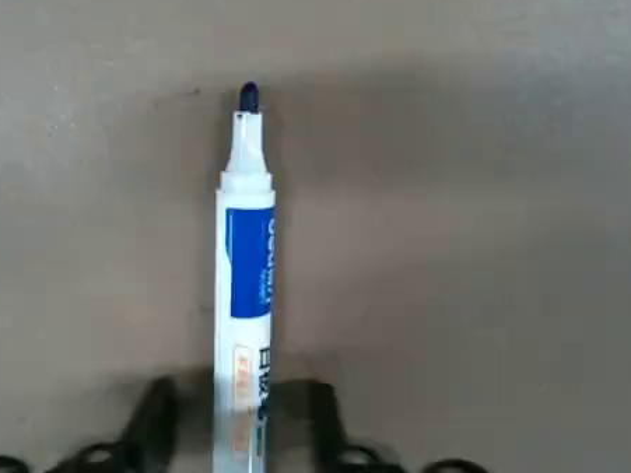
1. Need depth of point 2,391 from the camera. Answer in m.
The camera is 0.145 metres from point 2,391.
2. Need depth of point 195,382 from the camera. Answer in m.
The camera is 0.150 metres from point 195,382.
3. Need depth of point 49,309 from the camera. Answer in m.
The camera is 0.142 metres from point 49,309.
4. Need depth of point 253,298 from the camera. Answer in m.
The camera is 0.130 metres from point 253,298.
5. Need depth of point 164,151 from the camera. Answer in m.
The camera is 0.136 metres from point 164,151.
6. Need depth of point 356,393 from the camera. Answer in m.
The camera is 0.155 metres from point 356,393.
